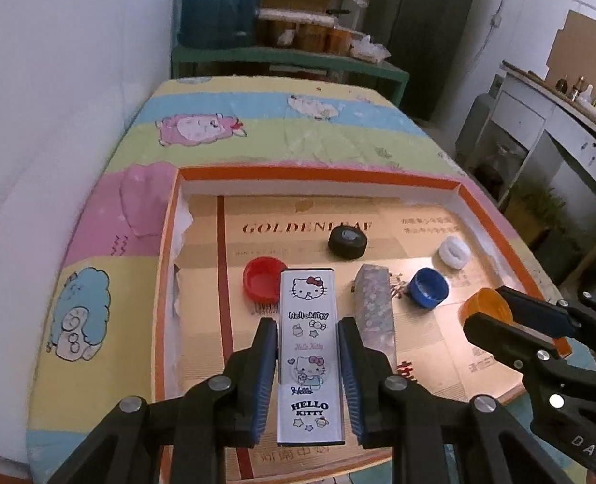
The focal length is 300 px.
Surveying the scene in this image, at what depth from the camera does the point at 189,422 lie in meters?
0.061

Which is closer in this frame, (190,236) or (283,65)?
(190,236)

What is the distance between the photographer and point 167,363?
0.448ft

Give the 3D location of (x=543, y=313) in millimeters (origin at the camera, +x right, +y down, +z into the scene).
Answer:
(140, 40, 122)

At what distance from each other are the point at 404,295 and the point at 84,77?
364 mm

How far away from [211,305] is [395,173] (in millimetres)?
211

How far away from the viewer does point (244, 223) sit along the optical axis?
237 mm

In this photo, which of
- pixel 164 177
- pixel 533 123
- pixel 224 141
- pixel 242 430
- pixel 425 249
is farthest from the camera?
pixel 533 123

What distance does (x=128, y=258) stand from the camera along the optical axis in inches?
7.73

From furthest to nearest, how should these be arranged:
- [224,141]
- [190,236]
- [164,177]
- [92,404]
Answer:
1. [224,141]
2. [164,177]
3. [190,236]
4. [92,404]

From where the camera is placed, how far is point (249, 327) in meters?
0.172

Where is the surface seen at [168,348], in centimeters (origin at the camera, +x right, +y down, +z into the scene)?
(-7.2, 5.9, 14.6)

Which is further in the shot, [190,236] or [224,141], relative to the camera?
[224,141]

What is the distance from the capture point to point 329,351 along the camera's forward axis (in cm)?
11.3

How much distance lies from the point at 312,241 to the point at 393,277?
69mm

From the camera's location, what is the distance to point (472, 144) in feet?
4.696

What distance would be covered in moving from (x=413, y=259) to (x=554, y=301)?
19.9 centimetres

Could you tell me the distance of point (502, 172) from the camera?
122.9 centimetres

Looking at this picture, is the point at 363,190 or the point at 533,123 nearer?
the point at 363,190

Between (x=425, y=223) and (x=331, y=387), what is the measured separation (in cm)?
22.1

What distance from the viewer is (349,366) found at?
0.091 meters

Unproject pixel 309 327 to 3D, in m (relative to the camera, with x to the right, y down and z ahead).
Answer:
(0.005, 0.035, 0.119)

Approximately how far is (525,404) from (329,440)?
7.14 inches
